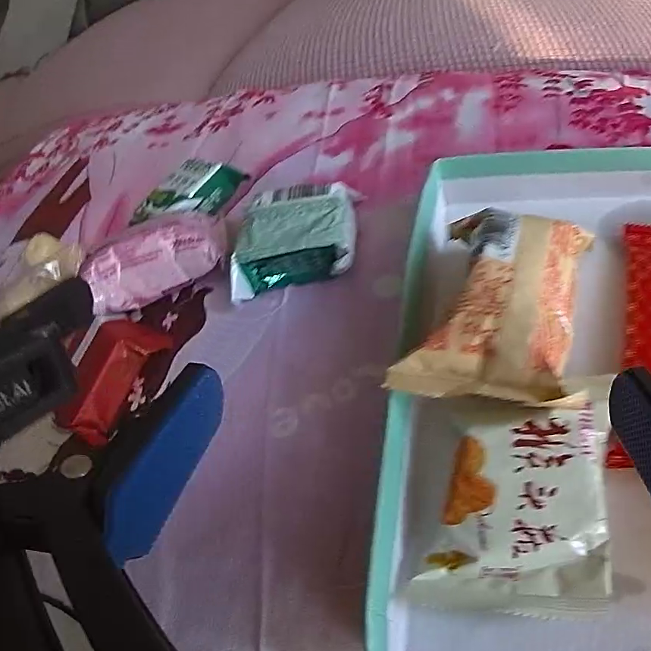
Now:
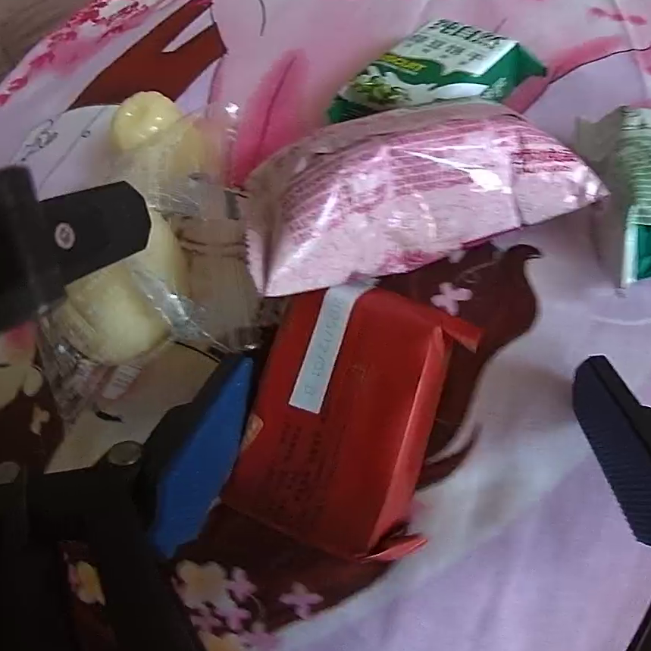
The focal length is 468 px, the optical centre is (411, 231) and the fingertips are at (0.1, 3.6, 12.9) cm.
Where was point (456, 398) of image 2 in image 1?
[160, 371]
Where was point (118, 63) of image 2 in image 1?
[37, 210]
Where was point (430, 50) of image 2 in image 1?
[174, 183]
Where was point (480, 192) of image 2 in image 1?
[160, 263]
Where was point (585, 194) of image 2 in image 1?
[211, 257]
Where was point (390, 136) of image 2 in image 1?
[114, 242]
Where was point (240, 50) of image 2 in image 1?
[97, 196]
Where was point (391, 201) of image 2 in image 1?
[119, 273]
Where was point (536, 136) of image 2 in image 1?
[186, 230]
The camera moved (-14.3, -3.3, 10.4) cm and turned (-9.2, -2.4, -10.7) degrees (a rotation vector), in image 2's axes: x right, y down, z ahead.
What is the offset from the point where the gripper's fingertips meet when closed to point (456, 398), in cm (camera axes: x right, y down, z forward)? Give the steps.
Match in image 1: (160, 371)
Lens distortion: too large to triangulate
Estimated depth ≈ 12.2 cm
Right of the camera ≈ 1.2 cm
Down from the camera ≈ 4.6 cm
From the fingertips = (right, down, depth) - fingertips = (1.2, 4.6, 12.2) - (0.1, 3.6, 12.9) = (1.1, 1.0, -0.7) cm
Between the fingers? yes
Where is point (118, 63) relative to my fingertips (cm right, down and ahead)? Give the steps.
Match in image 1: (37, 210)
Lens distortion: too large to triangulate
Estimated depth ≈ 22.1 cm
Right of the camera ≈ -17.1 cm
Down from the camera ≈ -9.8 cm
From the fingertips = (right, down, depth) - fingertips = (-17.1, -9.8, 22.1) - (0.1, 3.6, 12.9) = (-17.2, -13.4, 9.2) cm
Between the fingers? no
